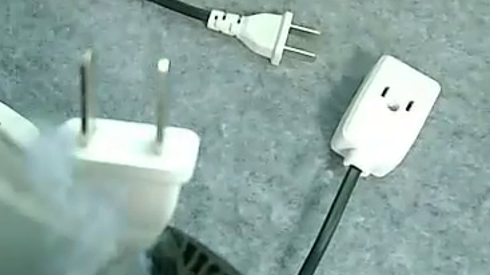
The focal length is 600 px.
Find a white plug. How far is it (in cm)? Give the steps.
Position in the image: (387, 111)
Edge pixels: (353, 101), (415, 137)
Apparent size = √((415 − 353)² + (137 − 101)²) = 72 px
Physical size ≈ 2.9 cm
Depth = focal length × physical size / apparent size = 600 × 2.9 / 72 = 24.2 cm
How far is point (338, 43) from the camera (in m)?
0.293
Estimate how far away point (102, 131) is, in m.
0.098
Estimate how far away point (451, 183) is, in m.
0.267
